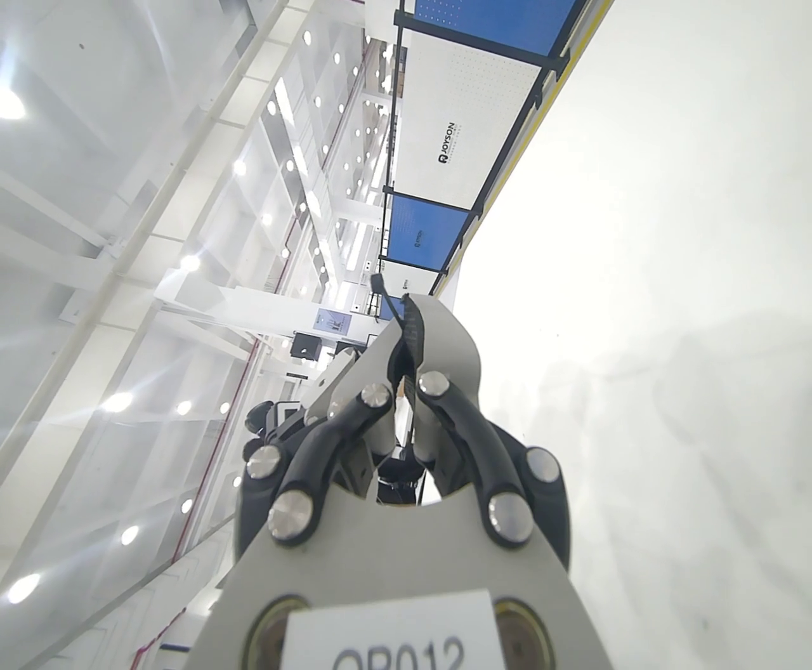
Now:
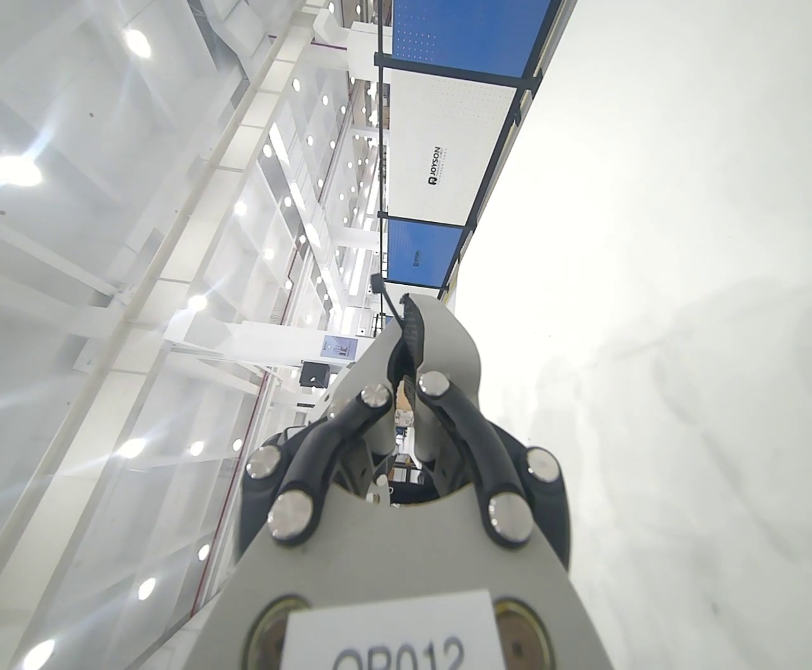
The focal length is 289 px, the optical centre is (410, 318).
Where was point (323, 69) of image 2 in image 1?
[337, 23]
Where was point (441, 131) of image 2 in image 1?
[457, 106]
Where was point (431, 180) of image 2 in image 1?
[442, 158]
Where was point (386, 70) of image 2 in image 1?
[405, 31]
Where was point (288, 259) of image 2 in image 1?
[287, 226]
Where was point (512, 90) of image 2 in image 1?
[537, 69]
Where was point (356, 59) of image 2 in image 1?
[374, 16]
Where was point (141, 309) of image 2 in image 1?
[131, 264]
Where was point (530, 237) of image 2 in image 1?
[547, 232]
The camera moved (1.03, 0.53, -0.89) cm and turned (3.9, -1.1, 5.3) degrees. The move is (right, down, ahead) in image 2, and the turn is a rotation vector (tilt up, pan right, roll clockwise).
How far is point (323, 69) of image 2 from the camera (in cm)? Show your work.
Same point in image 1: (337, 23)
Lens distortion: small
Without the rotation = (337, 23) rotated by (-3.9, 1.1, -5.3) degrees = (323, 69)
Shift in x = 323 - 323 = 0 px, too small to triangulate
Depth ≈ 687.9 cm
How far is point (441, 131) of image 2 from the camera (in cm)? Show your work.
Same point in image 1: (457, 106)
Lens distortion: small
Without the rotation = (457, 106) rotated by (-3.9, 1.1, -5.3) degrees = (442, 131)
Shift in x = 442 - 441 = 1 px, too small to triangulate
Depth ≈ 221.6 cm
